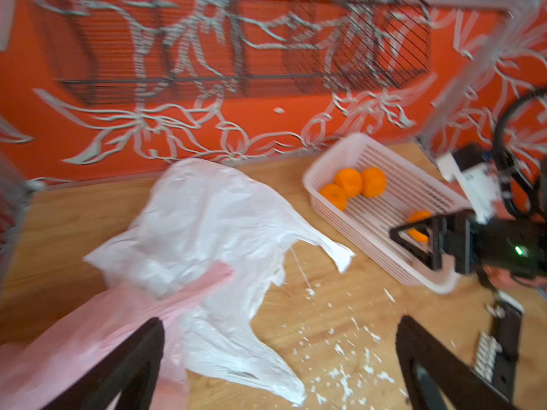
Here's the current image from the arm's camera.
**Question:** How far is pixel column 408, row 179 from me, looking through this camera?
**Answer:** 60 centimetres

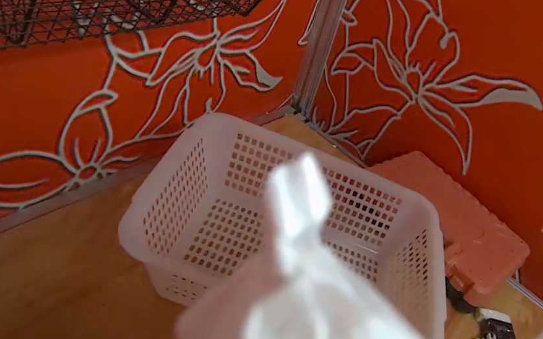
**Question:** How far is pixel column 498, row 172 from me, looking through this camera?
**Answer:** 73 centimetres

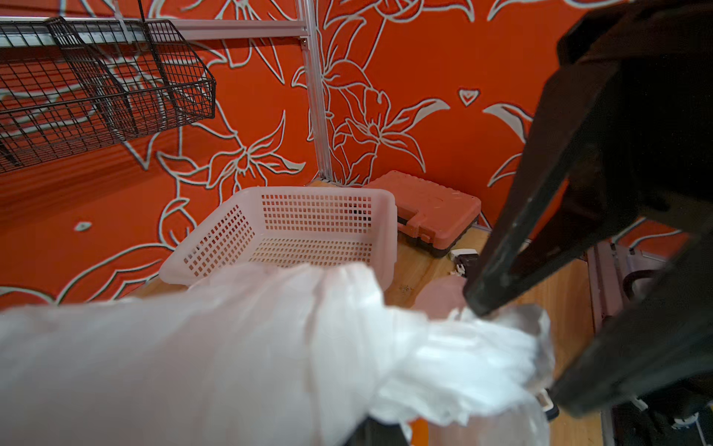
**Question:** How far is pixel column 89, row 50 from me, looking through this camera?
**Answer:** 36 centimetres

